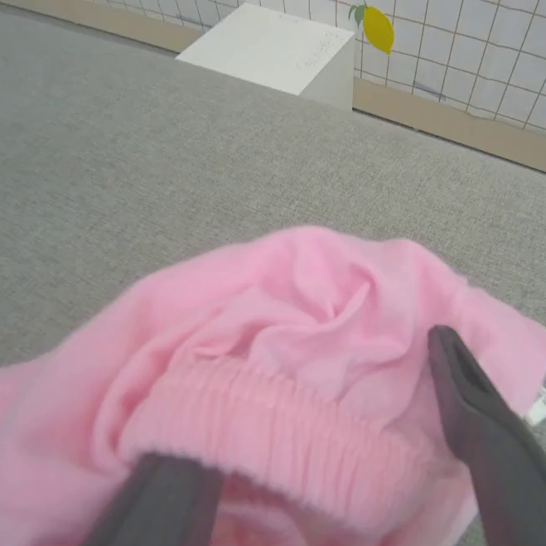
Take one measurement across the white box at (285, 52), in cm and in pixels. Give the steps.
True span ≈ 22.9 cm
Edge pixels: (209, 31), (353, 72)
Span in pixels = √((353 - 209)² + (72 - 31)²) = 150 px
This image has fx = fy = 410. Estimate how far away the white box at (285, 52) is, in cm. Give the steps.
Depth = focal length × true span / span in pixels = 410 × 22.9 / 150 = 62.6 cm
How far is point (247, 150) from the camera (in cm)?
19.1
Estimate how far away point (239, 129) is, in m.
0.199
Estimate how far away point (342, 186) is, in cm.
18.1
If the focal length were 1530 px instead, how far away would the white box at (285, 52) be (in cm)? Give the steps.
Depth = focal length × true span / span in pixels = 1530 × 22.9 / 150 = 233.6 cm
